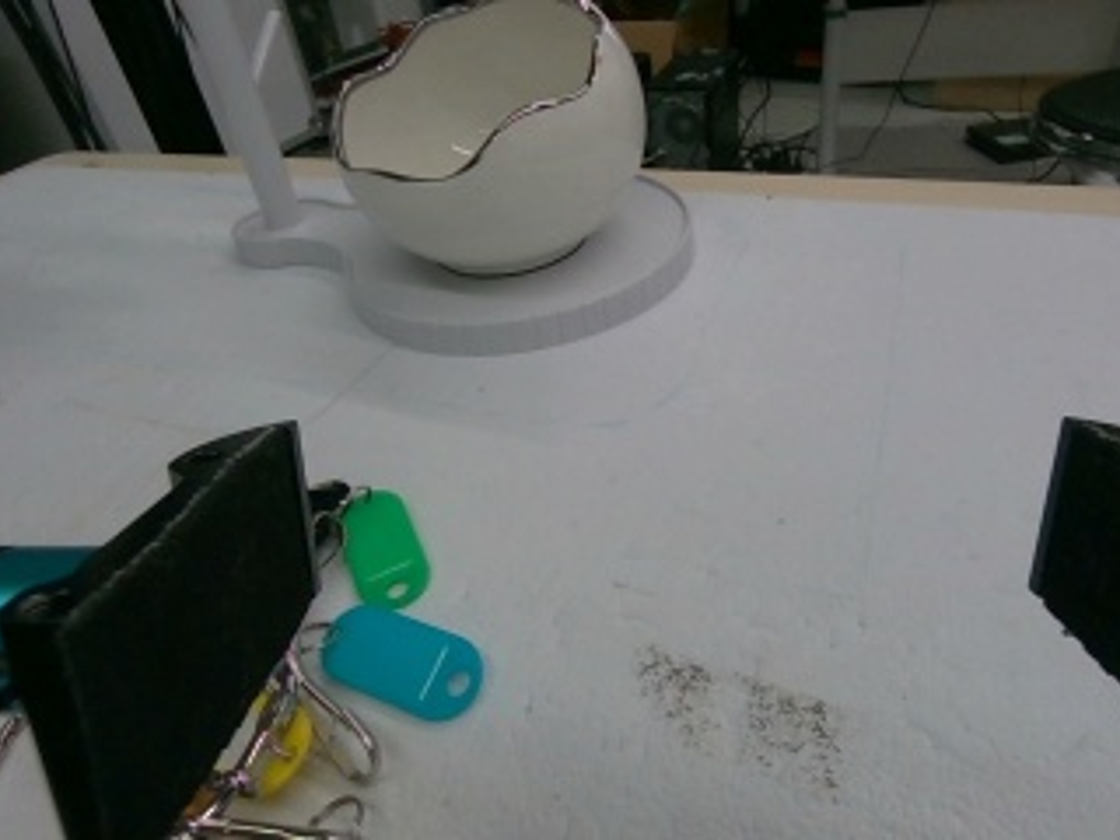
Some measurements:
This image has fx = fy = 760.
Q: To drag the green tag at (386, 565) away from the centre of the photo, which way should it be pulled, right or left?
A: Left.
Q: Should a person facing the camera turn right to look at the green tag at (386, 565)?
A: Yes.
